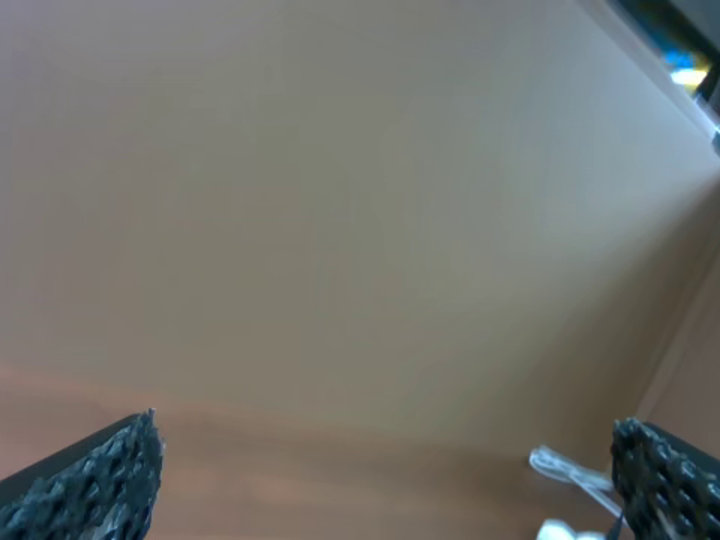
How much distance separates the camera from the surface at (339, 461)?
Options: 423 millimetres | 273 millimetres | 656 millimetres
656 millimetres
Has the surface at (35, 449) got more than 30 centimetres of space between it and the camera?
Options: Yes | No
Yes
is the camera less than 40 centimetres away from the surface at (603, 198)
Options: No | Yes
No
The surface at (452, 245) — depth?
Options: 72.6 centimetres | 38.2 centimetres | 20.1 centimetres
72.6 centimetres
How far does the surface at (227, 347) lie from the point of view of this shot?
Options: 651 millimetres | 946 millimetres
651 millimetres
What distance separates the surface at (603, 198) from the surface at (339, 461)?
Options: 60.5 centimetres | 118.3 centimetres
60.5 centimetres
